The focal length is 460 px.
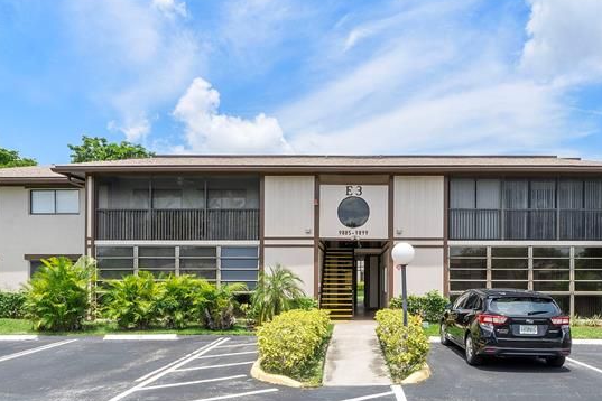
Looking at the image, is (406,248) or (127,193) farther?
(127,193)

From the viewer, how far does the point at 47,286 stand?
51.1 ft

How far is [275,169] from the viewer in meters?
17.7

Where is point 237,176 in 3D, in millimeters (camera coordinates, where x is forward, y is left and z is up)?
(18646, 2477, 927)

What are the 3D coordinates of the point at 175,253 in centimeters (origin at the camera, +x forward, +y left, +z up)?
(1842, 484, -212)

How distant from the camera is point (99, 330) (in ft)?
51.0

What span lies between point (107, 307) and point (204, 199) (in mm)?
5215

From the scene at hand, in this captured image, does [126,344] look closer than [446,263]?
Yes

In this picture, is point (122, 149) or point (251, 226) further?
point (122, 149)

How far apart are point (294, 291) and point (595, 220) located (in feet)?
39.1

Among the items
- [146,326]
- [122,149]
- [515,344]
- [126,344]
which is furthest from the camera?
[122,149]

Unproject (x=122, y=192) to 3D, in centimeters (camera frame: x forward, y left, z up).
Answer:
(1920, 702, 29)

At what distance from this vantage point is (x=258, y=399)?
294 inches

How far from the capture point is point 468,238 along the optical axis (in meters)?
17.0

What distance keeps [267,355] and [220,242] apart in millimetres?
9861

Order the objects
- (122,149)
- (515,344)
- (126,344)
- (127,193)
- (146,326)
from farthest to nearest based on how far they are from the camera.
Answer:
(122,149) → (127,193) → (146,326) → (126,344) → (515,344)

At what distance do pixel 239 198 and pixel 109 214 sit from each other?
16.6 feet

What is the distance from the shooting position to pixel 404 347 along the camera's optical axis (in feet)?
28.6

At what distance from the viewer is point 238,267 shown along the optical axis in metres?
18.0

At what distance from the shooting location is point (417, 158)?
2105 centimetres

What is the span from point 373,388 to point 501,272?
35.6 ft

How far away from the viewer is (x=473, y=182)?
17.3 metres

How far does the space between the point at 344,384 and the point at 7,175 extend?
18.0 meters
